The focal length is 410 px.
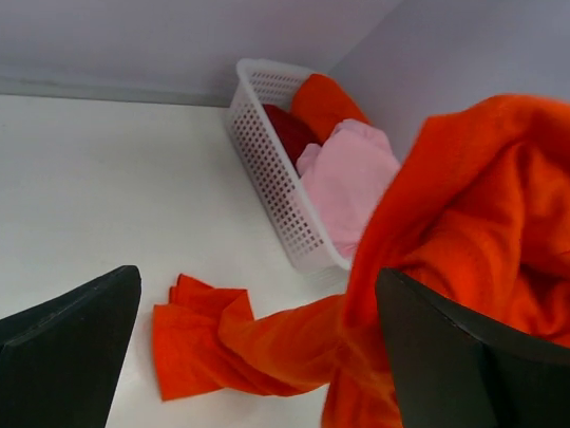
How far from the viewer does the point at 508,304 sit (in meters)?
0.157

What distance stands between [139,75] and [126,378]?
0.411 metres

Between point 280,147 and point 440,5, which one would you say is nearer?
point 280,147

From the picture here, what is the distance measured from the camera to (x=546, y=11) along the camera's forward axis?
606mm

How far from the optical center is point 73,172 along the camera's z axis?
0.456 metres

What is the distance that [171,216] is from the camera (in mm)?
517

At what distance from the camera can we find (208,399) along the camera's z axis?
43.1cm

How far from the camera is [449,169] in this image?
0.157 meters

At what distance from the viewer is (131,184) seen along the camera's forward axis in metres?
0.500

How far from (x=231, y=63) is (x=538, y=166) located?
0.584 meters

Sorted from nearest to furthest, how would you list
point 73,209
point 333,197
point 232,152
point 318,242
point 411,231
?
point 411,231 → point 73,209 → point 318,242 → point 333,197 → point 232,152

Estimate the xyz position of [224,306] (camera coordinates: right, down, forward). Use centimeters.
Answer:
(-7.1, 10.9, 48.0)

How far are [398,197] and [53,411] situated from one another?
0.431 ft

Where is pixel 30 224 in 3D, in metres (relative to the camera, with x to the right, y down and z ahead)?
(-0.253, 0.010, 0.398)

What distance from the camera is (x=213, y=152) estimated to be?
625 mm

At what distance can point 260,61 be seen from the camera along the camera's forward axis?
0.636m

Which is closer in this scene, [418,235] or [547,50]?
[418,235]

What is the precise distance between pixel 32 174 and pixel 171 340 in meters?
0.227

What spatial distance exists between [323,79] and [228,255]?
0.369 metres

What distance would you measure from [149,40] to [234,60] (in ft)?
0.529

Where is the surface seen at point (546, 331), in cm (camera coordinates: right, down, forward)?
(10.0, 4.5, 15.9)

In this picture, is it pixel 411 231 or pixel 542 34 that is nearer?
pixel 411 231

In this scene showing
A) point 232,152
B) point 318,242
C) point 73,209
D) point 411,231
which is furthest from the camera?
point 232,152
